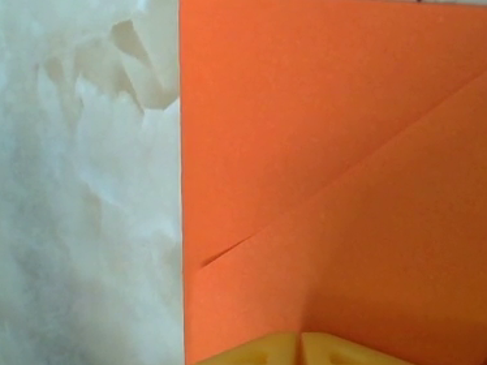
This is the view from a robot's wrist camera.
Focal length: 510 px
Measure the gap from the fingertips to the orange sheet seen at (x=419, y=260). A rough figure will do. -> roughly 0.03 m
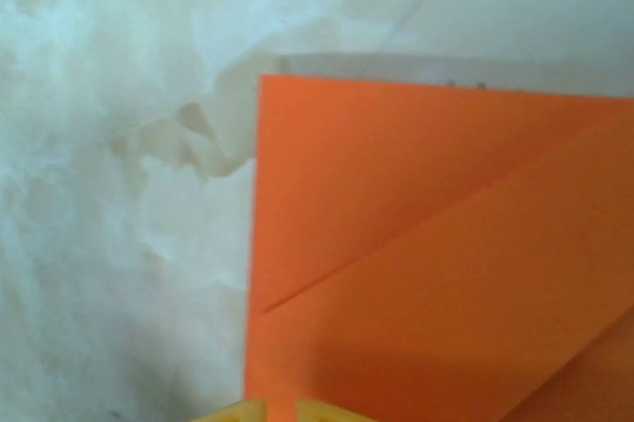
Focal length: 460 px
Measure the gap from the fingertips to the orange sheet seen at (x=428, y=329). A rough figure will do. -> roughly 0.03 m
